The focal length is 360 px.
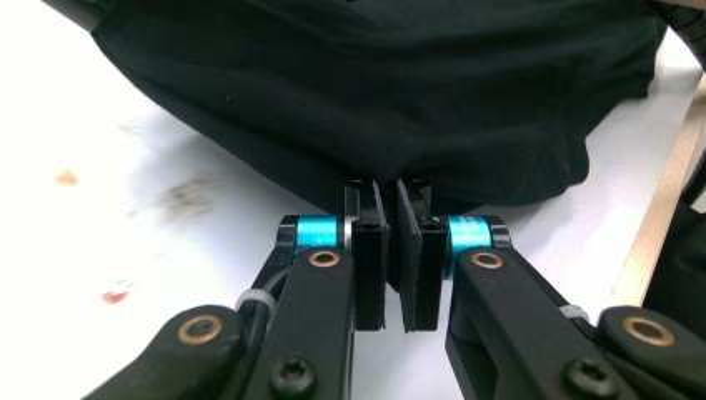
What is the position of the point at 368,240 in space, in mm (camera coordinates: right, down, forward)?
(4, 9, 82)

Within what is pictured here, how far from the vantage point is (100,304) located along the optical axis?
0.138 meters

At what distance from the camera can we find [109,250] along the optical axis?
0.154m

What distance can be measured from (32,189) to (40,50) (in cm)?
15.8

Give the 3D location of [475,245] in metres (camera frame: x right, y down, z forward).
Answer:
(0.028, 0.010, 0.082)

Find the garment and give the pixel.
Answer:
(373,82)

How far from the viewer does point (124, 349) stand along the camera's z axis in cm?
12.7

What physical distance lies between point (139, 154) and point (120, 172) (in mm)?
15

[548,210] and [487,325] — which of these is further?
[548,210]

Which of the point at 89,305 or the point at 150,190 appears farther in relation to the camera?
the point at 150,190

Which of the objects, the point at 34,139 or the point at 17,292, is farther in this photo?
the point at 34,139

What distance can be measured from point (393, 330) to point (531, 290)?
7.9cm

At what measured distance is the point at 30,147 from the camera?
197 millimetres

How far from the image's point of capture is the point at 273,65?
0.132m

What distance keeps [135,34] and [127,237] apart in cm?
8.4

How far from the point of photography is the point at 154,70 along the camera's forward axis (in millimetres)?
130

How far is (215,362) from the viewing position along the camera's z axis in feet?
0.169

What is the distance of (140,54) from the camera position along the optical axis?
0.135 metres
